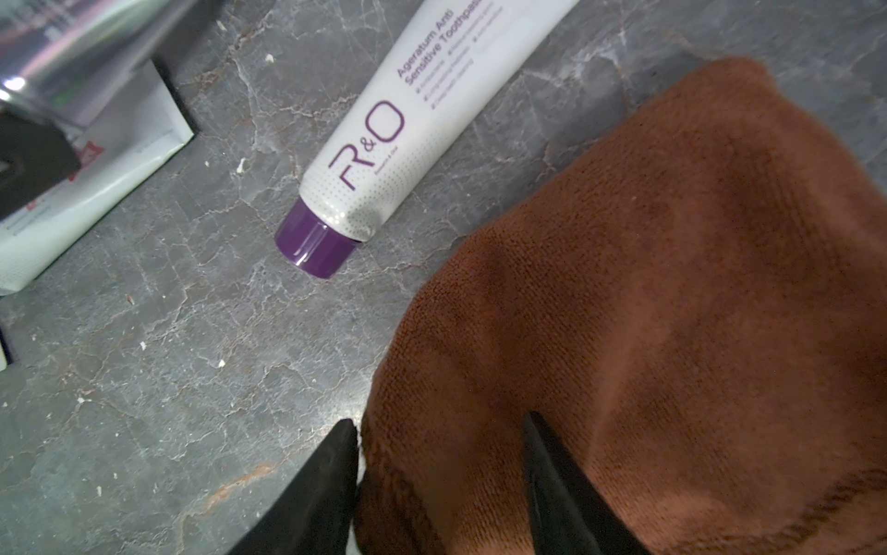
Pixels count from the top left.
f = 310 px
After a 5 inches push forward along its pointing axis, is the end effector still shy of the tube at (463,45)? Reply YES or NO.
NO.
Gripper-frame vertical error to the tube at (463,45)?
Up 4.1 inches.
vertical offset, wrist-cam image, gripper line to the brown microfibre cloth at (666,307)
Up 1.3 inches.
